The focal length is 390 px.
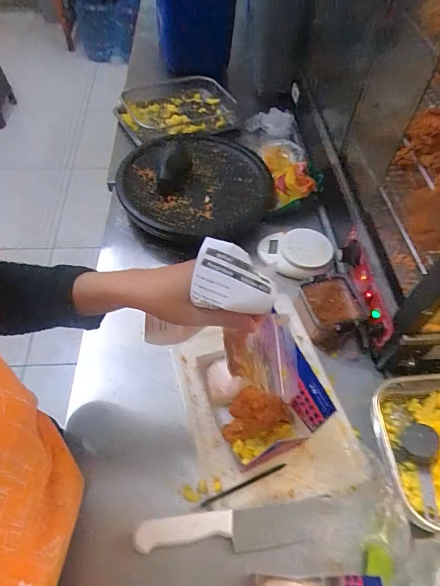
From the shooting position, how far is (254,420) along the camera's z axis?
57.3 centimetres

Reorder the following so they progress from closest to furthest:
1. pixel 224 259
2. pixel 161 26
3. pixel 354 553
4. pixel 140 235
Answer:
pixel 224 259
pixel 354 553
pixel 140 235
pixel 161 26

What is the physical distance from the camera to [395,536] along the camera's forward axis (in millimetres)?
484

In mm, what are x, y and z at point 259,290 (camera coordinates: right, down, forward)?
(33, -2, 329)

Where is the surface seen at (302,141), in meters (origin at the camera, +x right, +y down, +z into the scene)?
(0.221, -0.407, 1.047)

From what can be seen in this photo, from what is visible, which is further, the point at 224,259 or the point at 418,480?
the point at 418,480

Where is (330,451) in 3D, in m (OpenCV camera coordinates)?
(0.167, 0.240, 0.592)

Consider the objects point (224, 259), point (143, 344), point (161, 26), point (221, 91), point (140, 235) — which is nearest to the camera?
point (224, 259)

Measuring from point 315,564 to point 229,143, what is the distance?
2.924 ft

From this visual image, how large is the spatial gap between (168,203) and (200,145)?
0.707ft

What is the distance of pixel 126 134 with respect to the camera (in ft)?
3.46

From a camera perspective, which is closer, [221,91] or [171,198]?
[171,198]

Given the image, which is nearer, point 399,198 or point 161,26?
point 399,198

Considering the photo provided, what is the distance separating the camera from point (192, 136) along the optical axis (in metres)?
0.99

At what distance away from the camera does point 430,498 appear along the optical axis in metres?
0.56

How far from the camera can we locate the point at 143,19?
1.56 meters

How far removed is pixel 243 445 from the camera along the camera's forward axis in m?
0.56

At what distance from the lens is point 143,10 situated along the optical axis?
1567mm

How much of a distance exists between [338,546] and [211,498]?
0.18 m

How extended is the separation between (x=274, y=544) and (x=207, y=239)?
45.0 cm

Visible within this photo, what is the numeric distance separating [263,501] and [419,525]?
207 mm

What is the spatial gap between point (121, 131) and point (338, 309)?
0.74 m

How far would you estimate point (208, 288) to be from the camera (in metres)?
0.32
